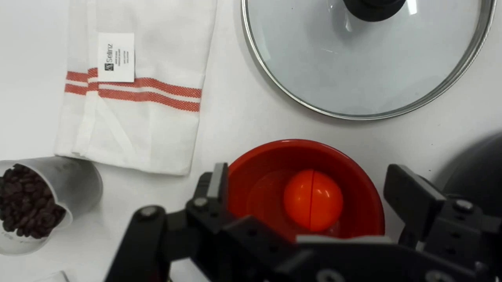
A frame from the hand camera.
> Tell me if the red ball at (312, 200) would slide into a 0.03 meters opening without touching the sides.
No
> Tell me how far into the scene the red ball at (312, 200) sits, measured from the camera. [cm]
27.0 centimeters
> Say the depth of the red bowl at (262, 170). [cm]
30.1 centimeters
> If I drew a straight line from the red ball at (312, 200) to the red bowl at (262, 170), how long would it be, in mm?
61 millimeters
